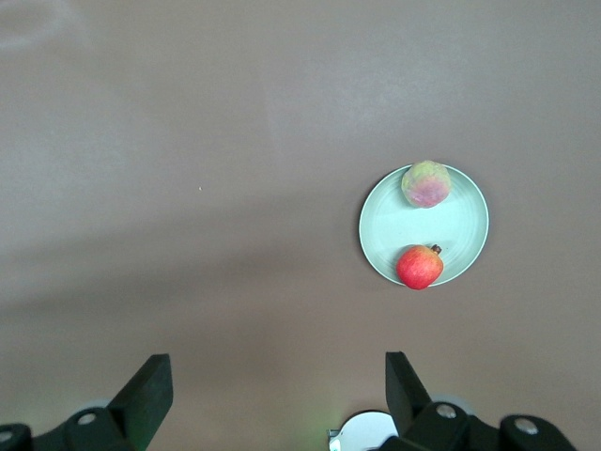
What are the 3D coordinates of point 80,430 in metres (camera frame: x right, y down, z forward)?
(-0.061, 0.056, 0.098)

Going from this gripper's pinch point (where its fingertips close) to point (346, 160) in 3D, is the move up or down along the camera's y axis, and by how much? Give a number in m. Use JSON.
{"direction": "up", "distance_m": 0.177}

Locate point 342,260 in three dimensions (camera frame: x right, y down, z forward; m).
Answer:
(0.074, 0.063, 0.681)

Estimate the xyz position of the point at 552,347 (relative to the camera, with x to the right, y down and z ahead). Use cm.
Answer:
(48.2, 23.2, 69.4)

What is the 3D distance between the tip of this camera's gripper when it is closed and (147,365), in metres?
0.06

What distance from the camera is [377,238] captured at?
0.66 meters

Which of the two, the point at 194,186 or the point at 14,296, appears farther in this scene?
the point at 14,296

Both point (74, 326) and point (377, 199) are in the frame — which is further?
point (74, 326)

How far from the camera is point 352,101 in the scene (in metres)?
0.62

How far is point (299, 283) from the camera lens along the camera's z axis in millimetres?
696

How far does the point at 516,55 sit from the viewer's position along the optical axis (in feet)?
1.92

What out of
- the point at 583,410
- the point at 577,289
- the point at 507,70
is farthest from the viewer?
the point at 583,410

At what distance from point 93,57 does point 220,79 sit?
22.6 centimetres

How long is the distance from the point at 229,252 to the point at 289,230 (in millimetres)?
123

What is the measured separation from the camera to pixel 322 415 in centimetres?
76.0

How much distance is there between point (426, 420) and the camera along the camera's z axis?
0.10 meters

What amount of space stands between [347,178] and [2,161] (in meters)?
0.65

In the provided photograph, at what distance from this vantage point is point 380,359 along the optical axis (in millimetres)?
722

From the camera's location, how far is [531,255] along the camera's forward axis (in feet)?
2.15

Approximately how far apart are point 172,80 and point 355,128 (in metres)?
0.33

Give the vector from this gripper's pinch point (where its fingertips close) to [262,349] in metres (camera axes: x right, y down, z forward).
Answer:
(-0.071, 0.187, 0.569)

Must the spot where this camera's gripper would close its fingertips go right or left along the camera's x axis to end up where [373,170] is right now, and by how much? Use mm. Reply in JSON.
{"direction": "right", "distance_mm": 135}

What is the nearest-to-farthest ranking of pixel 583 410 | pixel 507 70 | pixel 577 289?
pixel 507 70
pixel 577 289
pixel 583 410

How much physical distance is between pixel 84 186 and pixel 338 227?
484 mm

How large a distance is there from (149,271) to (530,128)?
0.74 meters

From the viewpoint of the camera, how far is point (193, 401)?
30.31 inches

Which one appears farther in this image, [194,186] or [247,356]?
[247,356]
